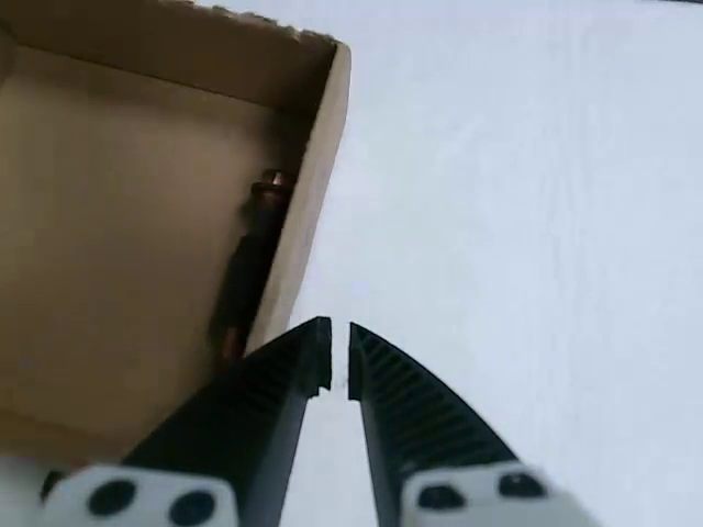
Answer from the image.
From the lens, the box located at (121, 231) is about 19.3 centimetres away.
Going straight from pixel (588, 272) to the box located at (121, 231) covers 18.4 centimetres.
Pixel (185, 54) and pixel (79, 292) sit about 9.9 centimetres from each other.
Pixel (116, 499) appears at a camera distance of 7.2 centimetres.
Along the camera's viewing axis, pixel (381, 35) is 21.6 centimetres out.
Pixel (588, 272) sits 19.7 centimetres from the camera.
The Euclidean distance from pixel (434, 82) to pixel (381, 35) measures 3.1 centimetres.
